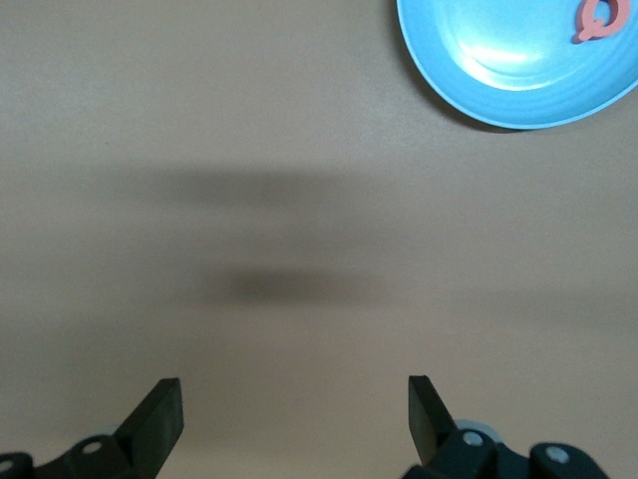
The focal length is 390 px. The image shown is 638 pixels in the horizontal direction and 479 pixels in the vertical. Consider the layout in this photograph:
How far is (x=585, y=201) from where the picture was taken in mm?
310

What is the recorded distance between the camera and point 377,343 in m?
0.354

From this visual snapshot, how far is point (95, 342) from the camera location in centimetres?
37.5

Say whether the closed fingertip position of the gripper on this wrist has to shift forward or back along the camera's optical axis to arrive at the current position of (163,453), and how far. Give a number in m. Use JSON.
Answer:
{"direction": "back", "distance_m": 0.032}

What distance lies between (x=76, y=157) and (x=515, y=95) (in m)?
0.362

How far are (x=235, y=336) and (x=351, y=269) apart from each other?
0.417 feet

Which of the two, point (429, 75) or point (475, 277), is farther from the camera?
point (475, 277)

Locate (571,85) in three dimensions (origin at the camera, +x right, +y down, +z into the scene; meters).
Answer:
(0.185, -0.115, 0.281)

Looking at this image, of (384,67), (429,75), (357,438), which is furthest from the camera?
(357,438)

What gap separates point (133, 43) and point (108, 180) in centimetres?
11.4

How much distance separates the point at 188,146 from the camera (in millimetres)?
321

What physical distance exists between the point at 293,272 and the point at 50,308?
0.793ft

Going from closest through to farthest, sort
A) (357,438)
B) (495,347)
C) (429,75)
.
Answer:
(429,75) → (495,347) → (357,438)

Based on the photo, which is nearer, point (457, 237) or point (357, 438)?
point (457, 237)

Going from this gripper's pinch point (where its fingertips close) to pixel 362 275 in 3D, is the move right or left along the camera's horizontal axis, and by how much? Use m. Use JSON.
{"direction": "right", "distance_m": 0.047}

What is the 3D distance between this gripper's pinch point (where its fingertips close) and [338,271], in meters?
0.180

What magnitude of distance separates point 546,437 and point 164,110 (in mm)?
457

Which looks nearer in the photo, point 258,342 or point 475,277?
point 475,277

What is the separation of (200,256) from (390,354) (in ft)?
0.637

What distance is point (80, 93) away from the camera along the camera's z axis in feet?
1.039

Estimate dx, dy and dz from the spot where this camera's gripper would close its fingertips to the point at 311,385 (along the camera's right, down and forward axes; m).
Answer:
(0.002, 0.079, 0.206)

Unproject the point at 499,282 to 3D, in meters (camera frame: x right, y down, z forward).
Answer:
(0.154, 0.036, 0.332)

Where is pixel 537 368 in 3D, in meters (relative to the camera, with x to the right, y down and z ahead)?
(0.198, 0.116, 0.349)

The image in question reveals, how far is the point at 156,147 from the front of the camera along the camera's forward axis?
0.323 metres

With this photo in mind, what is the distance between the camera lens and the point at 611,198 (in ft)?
1.010

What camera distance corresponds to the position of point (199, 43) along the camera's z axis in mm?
301

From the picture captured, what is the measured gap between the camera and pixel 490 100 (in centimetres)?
28.5
